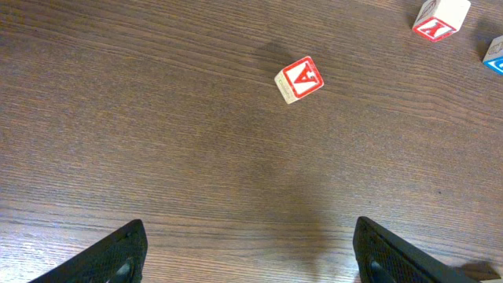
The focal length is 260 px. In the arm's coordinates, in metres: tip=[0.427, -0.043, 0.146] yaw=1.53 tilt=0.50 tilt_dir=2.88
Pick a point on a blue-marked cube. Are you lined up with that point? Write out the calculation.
Blue-marked cube: pixel (490, 59)
Going straight down, the gripper lands at: (231, 181)
Gap right in the picture ≈ 0.278 m
Gap up in the picture ≈ 0.132 m
Picture right, in the arm's axes = (cos(yaw), sin(yaw)) = (cos(1.53), sin(1.53)) = (0.041, 0.999)
Picture up, in the arm's axes = (-sin(yaw), cos(yaw)) = (-0.999, 0.041)
Move = gap right × picture right + gap up × picture up = 0.278 × (0.041, 0.999) + 0.132 × (-0.999, 0.041) = (-0.120, 0.283) m
Goal = tip + move = (0.427, -0.043) + (-0.120, 0.283) = (0.307, 0.240) m
Distance to move = √((-0.120)² + 0.283²) = 0.307 m
Lined up (within 0.02 m)? 0.307 ≥ 0.02, so no
